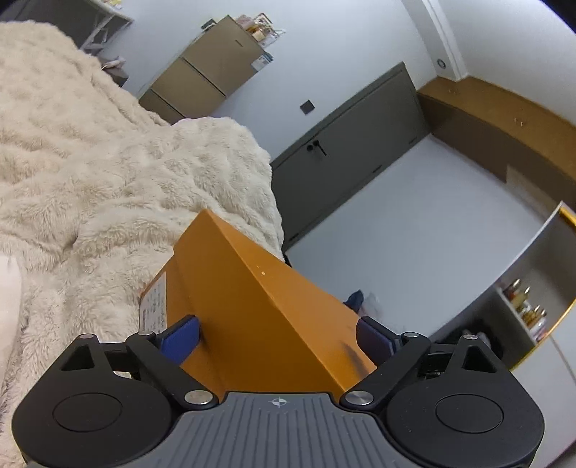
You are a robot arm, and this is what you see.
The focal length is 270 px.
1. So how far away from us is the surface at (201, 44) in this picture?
0.88 meters
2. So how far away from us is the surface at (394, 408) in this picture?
0.05 meters
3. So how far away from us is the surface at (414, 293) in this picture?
1.47 meters
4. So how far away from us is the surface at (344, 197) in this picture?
2.08 meters
